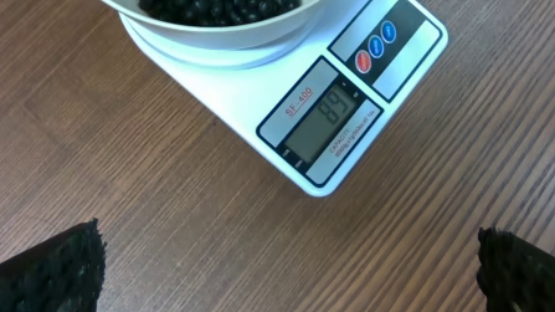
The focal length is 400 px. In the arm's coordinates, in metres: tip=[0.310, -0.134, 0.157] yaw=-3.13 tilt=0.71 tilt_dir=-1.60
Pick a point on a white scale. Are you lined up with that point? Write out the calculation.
White scale: pixel (308, 92)
Where the gripper would land if it went straight down: (287, 224)
Gap right in the image ≈ 0.012 m
Gap up in the image ≈ 0.083 m
Image right, in the arm's axes = (cos(yaw), sin(yaw)) = (cos(-3.13), sin(-3.13)) = (-1.000, -0.012)
Image up, in the arm's axes = (-sin(yaw), cos(yaw)) = (0.012, -1.000)
Move = gap right · image right + gap up · image up = 0.012 · (-1.000, -0.012) + 0.083 · (0.012, -1.000) = (-0.011, -0.083) m
Goal = tip + move = (0.310, -0.134) + (-0.011, -0.083) = (0.299, -0.217) m
Length of the move = √((-0.011)² + (-0.083)²) = 0.084 m
Lined up (within 0.02 m)? 0.084 ≥ 0.02, so no
